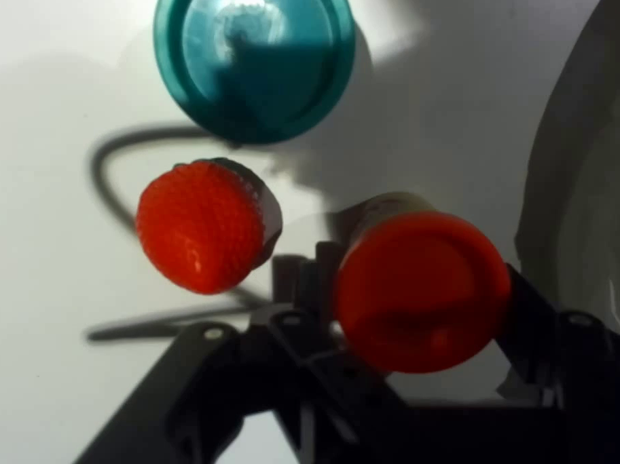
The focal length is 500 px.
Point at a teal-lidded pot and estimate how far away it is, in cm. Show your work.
Position in the image: (254, 34)
Edges: (157, 59), (353, 59)
Apparent size = 353 − 157 = 196 px
Actual size ≈ 5.0 cm
Depth = focal length × actual size / apparent size = 500 × 5.0 / 196 = 12.8 cm
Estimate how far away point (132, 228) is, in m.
0.203
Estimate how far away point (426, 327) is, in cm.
14.4
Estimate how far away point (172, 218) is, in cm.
15.6
